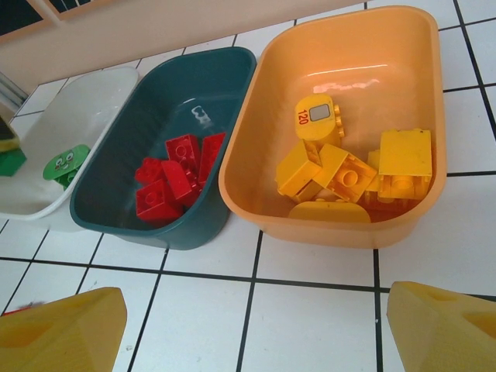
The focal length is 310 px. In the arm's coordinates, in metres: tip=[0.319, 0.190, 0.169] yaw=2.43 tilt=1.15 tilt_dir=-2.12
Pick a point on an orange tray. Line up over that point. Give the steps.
Orange tray: pixel (374, 60)
Spot straight below the gripper: (332, 368)
Gap right in the picture ≈ 0.102 m
Gap up in the picture ≈ 0.289 m
Picture right, in the arm's axes = (cos(yaw), sin(yaw)) = (cos(2.43), sin(2.43)) = (-0.757, 0.653)
Picture up, in the arm's axes = (-sin(yaw), cos(yaw)) = (-0.653, -0.757)
Move = gap right × picture right + gap up × picture up = 0.102 × (-0.757, 0.653) + 0.289 × (-0.653, -0.757) = (-0.266, -0.152) m
Target = tip + move = (0.319, 0.190) + (-0.266, -0.152) = (0.053, 0.038) m
Length of the move = √((-0.266)² + (-0.152)²) = 0.306 m
Lined up before moving (within 0.02 m)? 0.306 ≥ 0.02, so no
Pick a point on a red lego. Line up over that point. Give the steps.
Red lego: pixel (157, 207)
Spot straight below the gripper: (332, 368)
Gap right in the picture ≈ -0.135 m
Gap up in the picture ≈ 0.136 m
Picture right, in the arm's axes = (cos(yaw), sin(yaw)) = (cos(2.43), sin(2.43)) = (-0.757, 0.653)
Picture up, in the arm's axes = (-sin(yaw), cos(yaw)) = (-0.653, -0.757)
Move = gap right × picture right + gap up × picture up = -0.135 × (-0.757, 0.653) + 0.136 × (-0.653, -0.757) = (0.013, -0.191) m
Target = tip + move = (0.319, 0.190) + (0.013, -0.191) = (0.332, -0.001) m
Length of the move = √(0.013² + (-0.191)²) = 0.191 m
Lined up before moving (within 0.02 m)? 0.191 ≥ 0.02, so no
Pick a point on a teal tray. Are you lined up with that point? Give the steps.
Teal tray: pixel (209, 80)
Spot straight below the gripper: (332, 368)
Gap right in the picture ≈ -0.095 m
Gap up in the picture ≈ 0.329 m
Picture right, in the arm's axes = (cos(yaw), sin(yaw)) = (cos(2.43), sin(2.43)) = (-0.757, 0.653)
Picture up, in the arm's axes = (-sin(yaw), cos(yaw)) = (-0.653, -0.757)
Move = gap right × picture right + gap up × picture up = -0.095 × (-0.757, 0.653) + 0.329 × (-0.653, -0.757) = (-0.143, -0.311) m
Target = tip + move = (0.319, 0.190) + (-0.143, -0.311) = (0.176, -0.121) m
Length of the move = √((-0.143)² + (-0.311)²) = 0.342 m
Lined up (within 0.02 m)? 0.342 ≥ 0.02, so no
